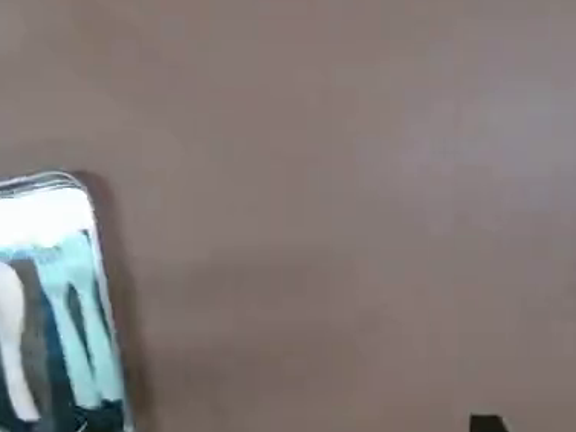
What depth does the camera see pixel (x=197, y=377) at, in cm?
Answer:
Maybe 55 centimeters.
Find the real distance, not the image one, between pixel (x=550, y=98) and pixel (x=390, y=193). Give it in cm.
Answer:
Around 16 centimeters, point to point.
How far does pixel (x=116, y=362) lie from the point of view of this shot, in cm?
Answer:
Roughly 55 centimeters.
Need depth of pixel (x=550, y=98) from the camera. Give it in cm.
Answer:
Maybe 50 centimeters.
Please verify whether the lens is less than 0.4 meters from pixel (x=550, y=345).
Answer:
no
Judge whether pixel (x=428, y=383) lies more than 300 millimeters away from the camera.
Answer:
yes
